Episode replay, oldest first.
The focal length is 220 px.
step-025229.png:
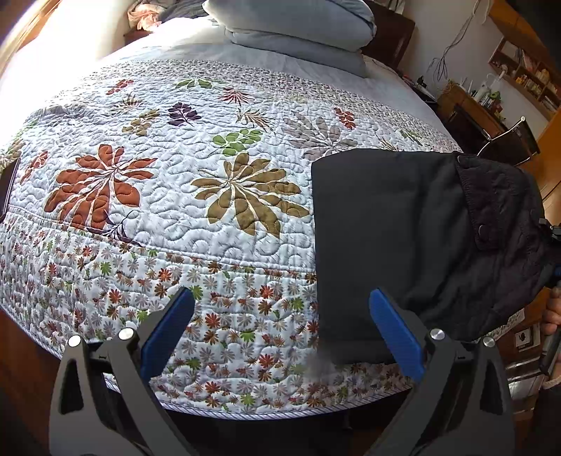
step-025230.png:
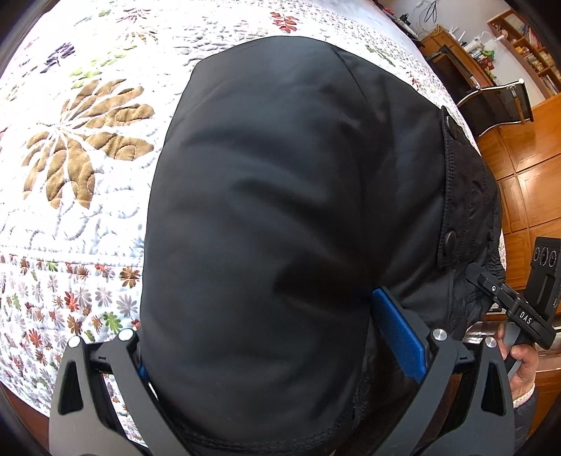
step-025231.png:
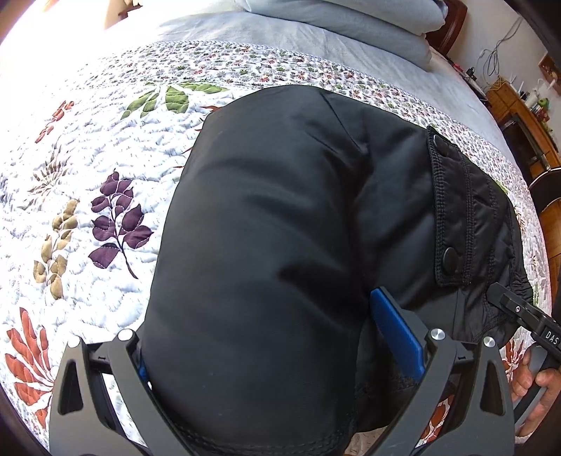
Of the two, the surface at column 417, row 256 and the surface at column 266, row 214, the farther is the surface at column 417, row 256.
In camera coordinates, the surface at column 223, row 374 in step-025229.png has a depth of 159 mm.
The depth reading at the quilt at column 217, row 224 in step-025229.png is 221 mm.
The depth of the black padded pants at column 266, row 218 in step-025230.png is 77 mm.
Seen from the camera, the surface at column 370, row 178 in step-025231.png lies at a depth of 120 mm.
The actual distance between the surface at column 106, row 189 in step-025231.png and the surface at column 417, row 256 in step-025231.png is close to 247 mm.
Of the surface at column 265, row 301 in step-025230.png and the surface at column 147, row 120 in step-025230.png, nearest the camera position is the surface at column 265, row 301 in step-025230.png.
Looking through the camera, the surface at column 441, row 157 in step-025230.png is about 111 mm away.
